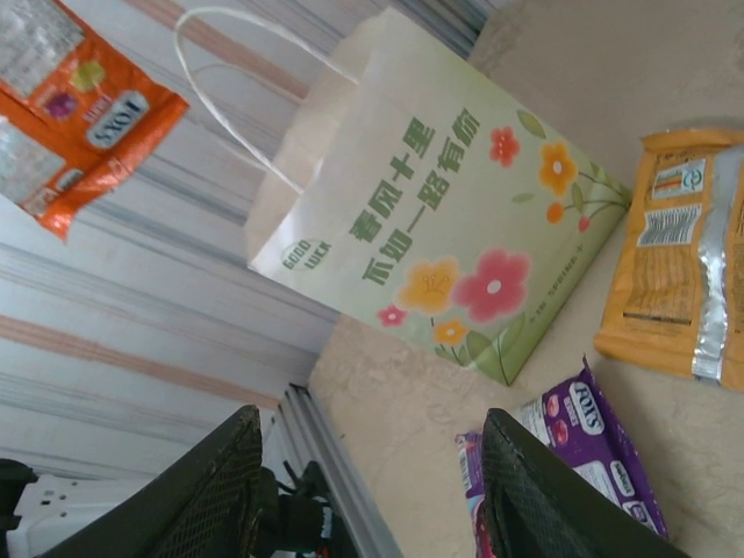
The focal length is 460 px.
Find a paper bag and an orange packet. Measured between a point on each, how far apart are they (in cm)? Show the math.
Paper bag: at (448, 220), depth ≈ 32.2 cm
Orange packet: at (84, 115), depth ≈ 25.7 cm
Difference across the image ≈ 22.3 cm
Depth difference = 32.2 − 25.7 = 6.5 cm
Total distance = √(difference across the image² + depth difference²) = √(22.3² + 6.5²) = 23.2 cm
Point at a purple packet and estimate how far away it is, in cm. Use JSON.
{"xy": [572, 419], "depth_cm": 34.0}
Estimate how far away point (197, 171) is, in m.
0.722
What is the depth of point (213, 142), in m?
0.719
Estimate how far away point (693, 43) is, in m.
0.404
